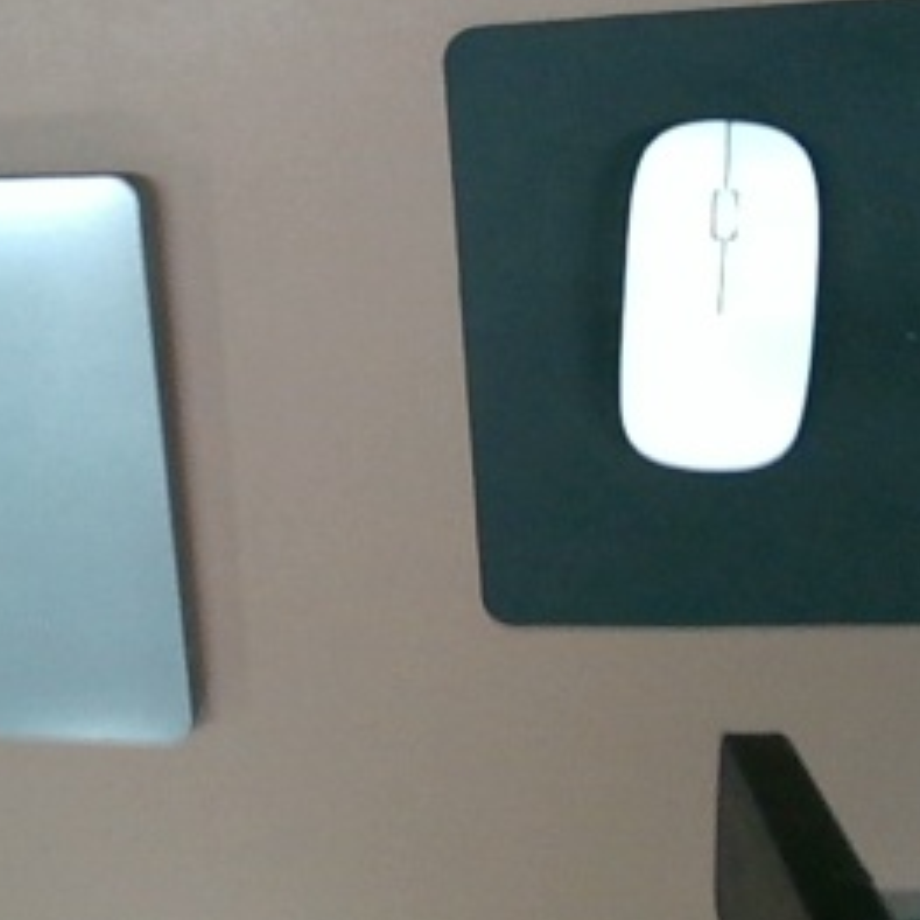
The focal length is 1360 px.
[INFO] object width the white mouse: 5.7 cm
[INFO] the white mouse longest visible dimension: 11.2 cm
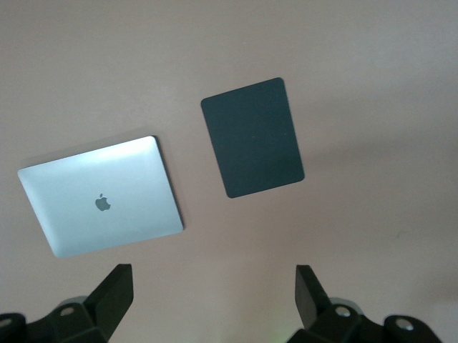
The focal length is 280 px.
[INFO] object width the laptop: 20.8 cm
